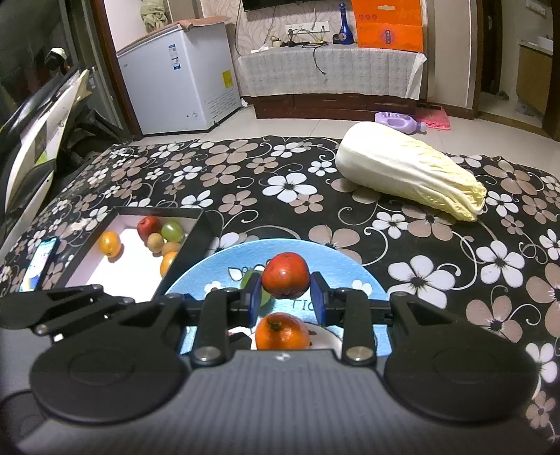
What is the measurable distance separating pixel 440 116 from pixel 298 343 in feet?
6.301

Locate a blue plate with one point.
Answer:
(336, 250)

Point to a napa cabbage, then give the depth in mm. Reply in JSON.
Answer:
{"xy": [410, 175], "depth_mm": 278}

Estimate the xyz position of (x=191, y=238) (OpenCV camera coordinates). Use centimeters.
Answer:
(-10.0, 2.5, 27.0)

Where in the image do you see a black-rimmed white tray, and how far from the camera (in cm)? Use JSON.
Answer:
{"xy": [119, 259], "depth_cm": 30.9}

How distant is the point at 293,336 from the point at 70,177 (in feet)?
4.405

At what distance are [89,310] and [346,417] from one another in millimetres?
145

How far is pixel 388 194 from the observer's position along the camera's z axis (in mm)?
322

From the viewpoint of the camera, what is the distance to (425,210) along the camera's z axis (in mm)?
299

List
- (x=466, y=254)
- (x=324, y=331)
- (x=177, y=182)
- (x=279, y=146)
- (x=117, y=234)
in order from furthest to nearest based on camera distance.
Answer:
1. (x=279, y=146)
2. (x=177, y=182)
3. (x=117, y=234)
4. (x=466, y=254)
5. (x=324, y=331)

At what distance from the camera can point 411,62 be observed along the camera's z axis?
1.204 m

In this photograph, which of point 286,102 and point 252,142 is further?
point 286,102

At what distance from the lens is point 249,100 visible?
2.195 m

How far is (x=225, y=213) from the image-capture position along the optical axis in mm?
352

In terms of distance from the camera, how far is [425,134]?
4.614ft

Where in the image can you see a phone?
(40,262)

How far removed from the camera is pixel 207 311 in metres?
0.078

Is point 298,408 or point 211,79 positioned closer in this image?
point 298,408

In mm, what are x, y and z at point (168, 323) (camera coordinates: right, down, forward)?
(-35, 33, 69)

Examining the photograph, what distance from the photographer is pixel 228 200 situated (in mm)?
375

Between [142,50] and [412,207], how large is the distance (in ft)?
7.025

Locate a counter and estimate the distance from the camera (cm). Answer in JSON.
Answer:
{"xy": [245, 196], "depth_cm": 37.6}
